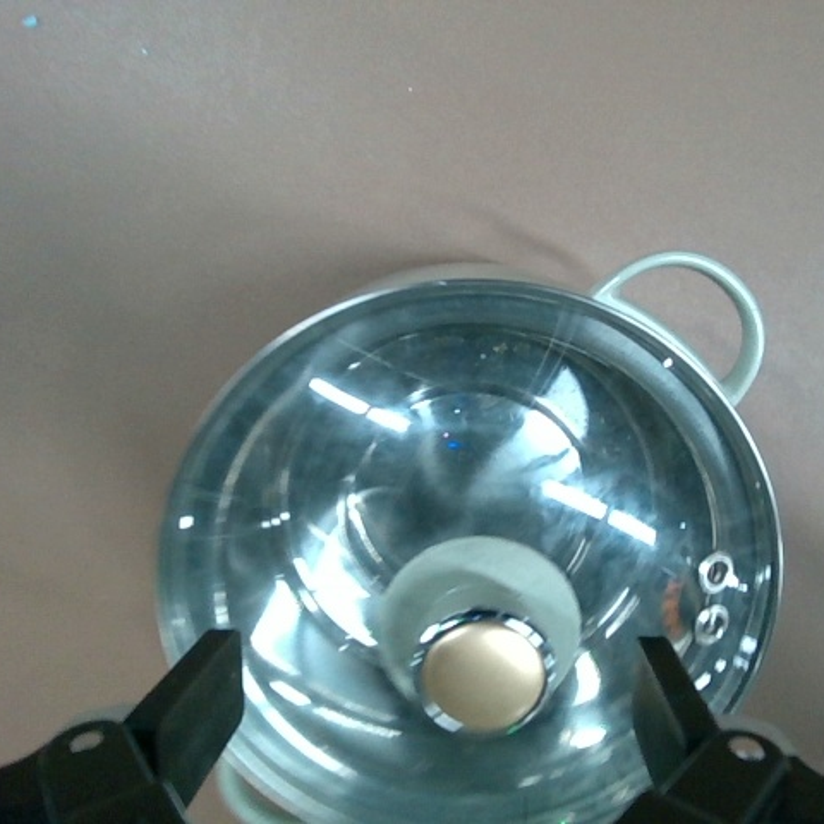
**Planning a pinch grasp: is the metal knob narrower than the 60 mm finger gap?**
yes

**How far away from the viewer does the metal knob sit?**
roughly 204 mm

